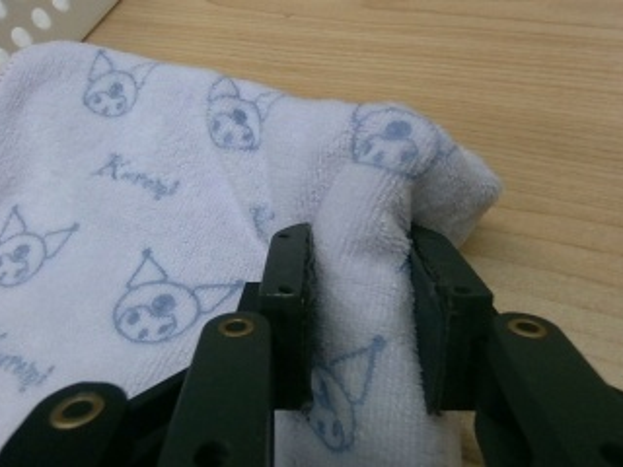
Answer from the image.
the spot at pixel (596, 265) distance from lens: 10.8 cm.
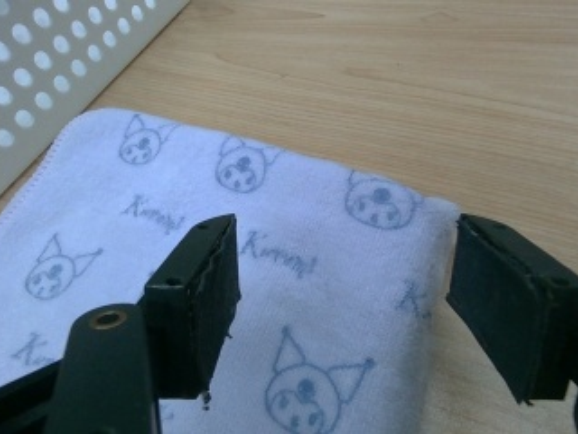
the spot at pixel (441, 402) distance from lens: 11.6 cm.
